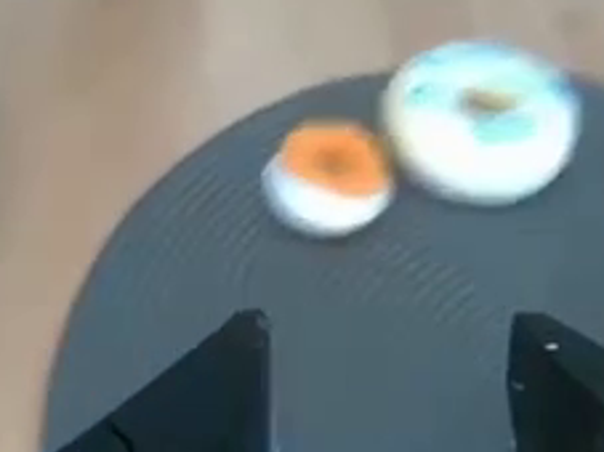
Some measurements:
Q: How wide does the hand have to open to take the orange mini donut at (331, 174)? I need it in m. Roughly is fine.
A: 0.05 m.
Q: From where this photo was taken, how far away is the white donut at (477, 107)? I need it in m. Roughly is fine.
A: 0.36 m.
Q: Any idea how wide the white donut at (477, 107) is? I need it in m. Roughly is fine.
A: 0.08 m.
